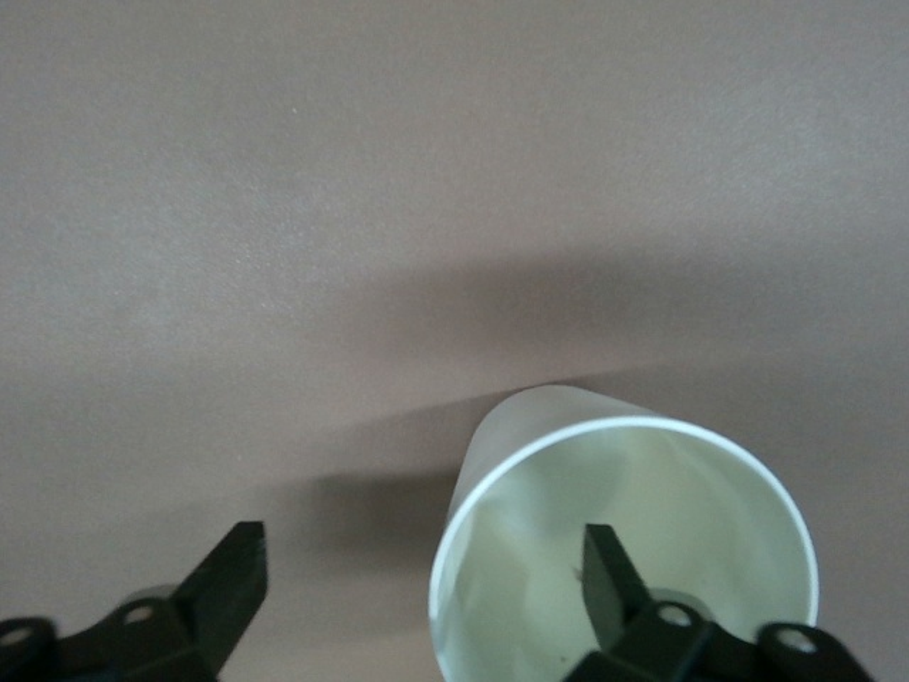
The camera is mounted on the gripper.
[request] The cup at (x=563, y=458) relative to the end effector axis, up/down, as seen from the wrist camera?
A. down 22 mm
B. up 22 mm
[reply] B
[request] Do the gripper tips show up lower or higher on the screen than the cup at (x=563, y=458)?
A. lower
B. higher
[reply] A
